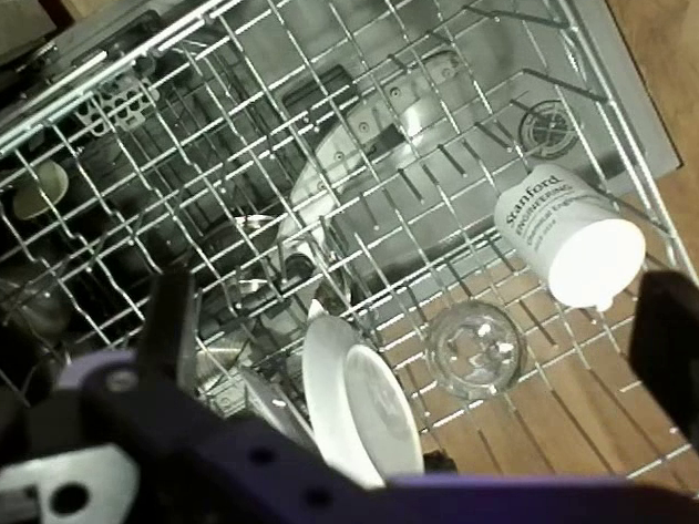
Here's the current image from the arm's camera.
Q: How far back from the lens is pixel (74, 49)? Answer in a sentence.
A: The distance between the lens and pixel (74, 49) is 984 millimeters.
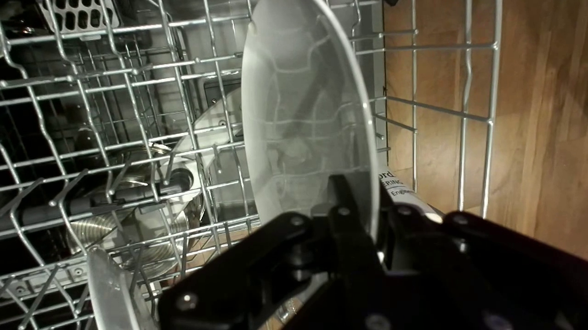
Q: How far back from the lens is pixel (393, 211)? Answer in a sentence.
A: The distance between the lens and pixel (393, 211) is 131 millimeters.
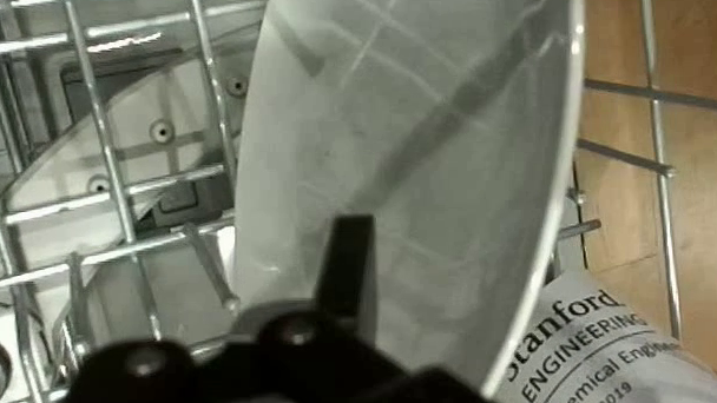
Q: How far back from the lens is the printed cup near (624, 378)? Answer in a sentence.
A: The distance between the lens and the printed cup near (624, 378) is 295 millimeters.
